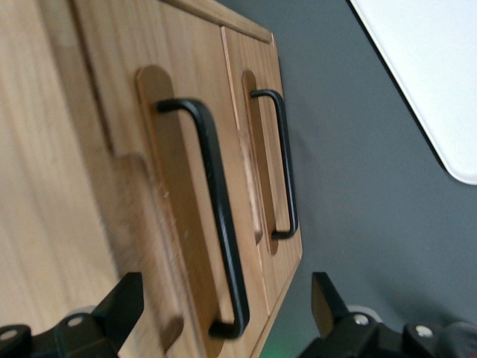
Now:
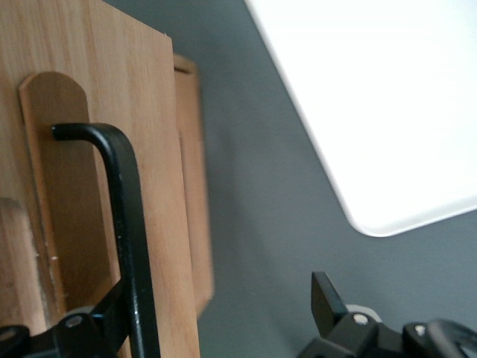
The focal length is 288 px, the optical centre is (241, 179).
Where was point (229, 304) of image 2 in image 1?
[320, 262]
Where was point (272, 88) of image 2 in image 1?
[357, 46]
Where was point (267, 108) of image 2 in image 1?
[352, 67]
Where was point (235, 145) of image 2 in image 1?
[319, 109]
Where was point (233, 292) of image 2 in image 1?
[323, 251]
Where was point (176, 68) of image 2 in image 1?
[262, 39]
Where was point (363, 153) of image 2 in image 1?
[460, 100]
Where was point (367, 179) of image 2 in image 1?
[465, 126]
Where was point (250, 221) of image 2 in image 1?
[338, 181]
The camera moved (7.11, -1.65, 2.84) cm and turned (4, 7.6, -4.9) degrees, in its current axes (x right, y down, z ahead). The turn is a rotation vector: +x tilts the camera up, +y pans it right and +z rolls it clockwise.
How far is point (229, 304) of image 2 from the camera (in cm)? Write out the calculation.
Match in image 1: (320, 262)
Lens distortion: small
Without the rotation = (320, 262) rotated by (-4, -7.6, 4.9) degrees = (273, 287)
Parallax in x = 273 − 229 = 44 px
Pixels from centre = 273 − 241 = 32 px
Depth = (focal length × move right − pixels from centre × move ahead) / parallax = (288 × 7.11 − 32 × 2.84) / 44 = (2047.68 − 90.88) / 44 = 1956.8 / 44 = 44.5 cm
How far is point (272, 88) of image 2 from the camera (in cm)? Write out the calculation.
Match in image 1: (357, 46)
Lens distortion: small
Without the rotation = (357, 46) rotated by (-4, -7.6, 4.9) degrees = (321, 83)
Parallax in x = 321 − 272 = 49 px
Pixels from centre = 321 − 241 = 80 px
Depth = (focal length × move right − pixels from centre × move ahead) / parallax = (288 × 7.11 − 80 × 2.84) / 49 = (2047.68 − 227.2) / 49 = 1820.48 / 49 = 37.2 cm
